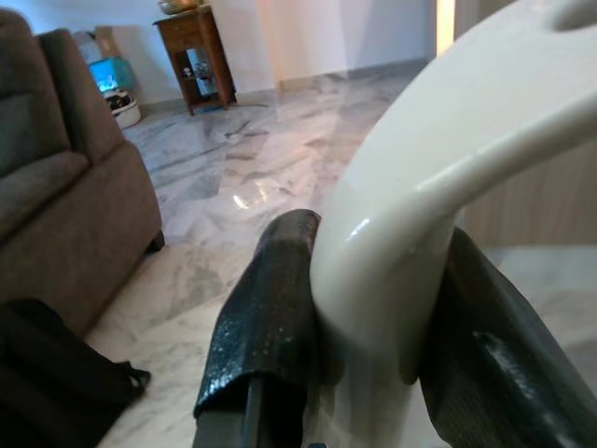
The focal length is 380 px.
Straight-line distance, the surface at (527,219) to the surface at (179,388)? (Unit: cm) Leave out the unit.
103.2
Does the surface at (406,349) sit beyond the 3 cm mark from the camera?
Yes
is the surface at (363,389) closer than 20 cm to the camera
Yes
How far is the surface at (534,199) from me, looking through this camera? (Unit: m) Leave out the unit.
0.991
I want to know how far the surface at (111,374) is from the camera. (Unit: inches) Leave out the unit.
37.2
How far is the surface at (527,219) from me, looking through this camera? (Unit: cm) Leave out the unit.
103.6
